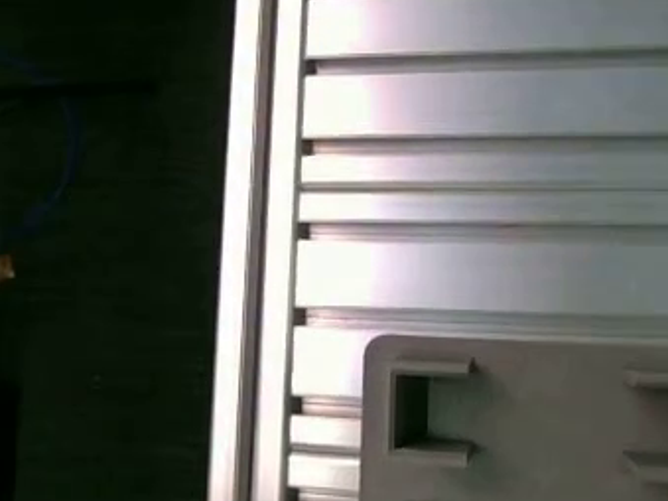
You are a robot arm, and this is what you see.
How far off is the spot at (428,397) from whoever took this picture? Tell me briefly.
About 0.339 m.
what is distance of the spot at (36,75) to the camera
Tell me briefly.
1.180 m or so.
Need the farther of the spot at (154,415) and the spot at (385,206) from the camera. Answer in a sentence.
The spot at (154,415) is more distant.
